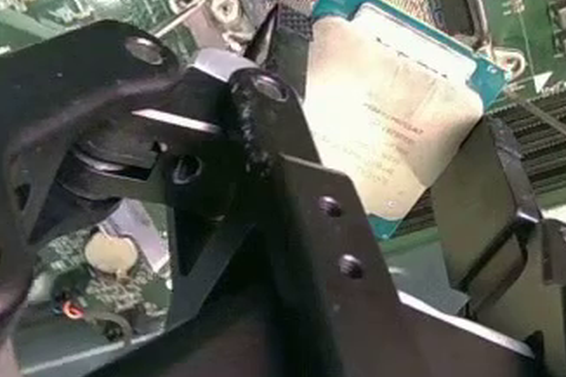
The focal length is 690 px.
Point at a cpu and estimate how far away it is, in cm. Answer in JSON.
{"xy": [393, 115], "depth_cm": 14.5}
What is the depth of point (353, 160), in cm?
14.9
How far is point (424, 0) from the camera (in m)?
0.22
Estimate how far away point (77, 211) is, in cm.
9.8
